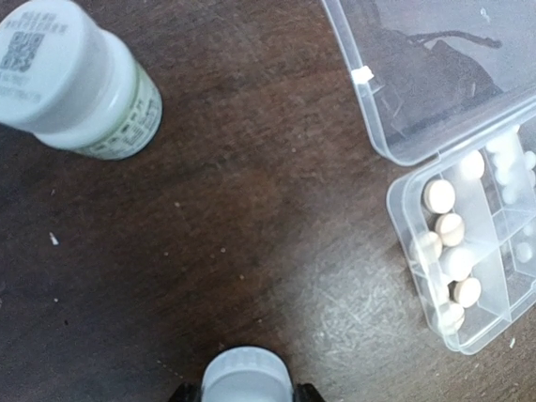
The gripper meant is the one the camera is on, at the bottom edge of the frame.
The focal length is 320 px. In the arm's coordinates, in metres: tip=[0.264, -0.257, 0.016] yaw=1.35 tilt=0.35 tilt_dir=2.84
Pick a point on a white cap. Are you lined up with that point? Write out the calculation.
White cap: at (247, 384)
Where the gripper would land: (247, 398)
Offset right in the image ~ 0.000 m
Offset up in the image ~ 0.009 m
Image right, in the arm's axes = (cos(yaw), sin(yaw)) = (cos(1.35), sin(1.35)) = (0.219, 0.976)
Image up, in the arm's axes = (-sin(yaw), cos(yaw)) = (-0.976, 0.219)
Move = offset right * image right + offset up * image up = 0.000 * (0.219, 0.976) + 0.009 * (-0.976, 0.219) = (-0.009, 0.002) m
New position = tip + move = (0.264, -0.257) + (-0.009, 0.002) = (0.255, -0.255) m
Distance to move = sqrt((-0.009)**2 + 0.002**2) = 0.009 m
Lined up (within 0.02 m)? 0.009 < 0.02, so yes
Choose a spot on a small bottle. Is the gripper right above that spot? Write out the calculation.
Small bottle: at (59, 79)
Where the gripper would land: (247, 398)
Offset right in the image ~ -0.032 m
Offset up in the image ~ 0.082 m
Image right, in the arm's axes = (cos(yaw), sin(yaw)) = (cos(1.35), sin(1.35)) = (0.219, 0.976)
Image up, in the arm's axes = (-sin(yaw), cos(yaw)) = (-0.976, 0.219)
Move = offset right * image right + offset up * image up = -0.032 * (0.219, 0.976) + 0.082 * (-0.976, 0.219) = (-0.087, -0.013) m
New position = tip + move = (0.264, -0.257) + (-0.087, -0.013) = (0.177, -0.270) m
Distance to move = sqrt((-0.087)**2 + (-0.013)**2) = 0.088 m
Lined up (within 0.02 m)? 0.088 >= 0.02, so no
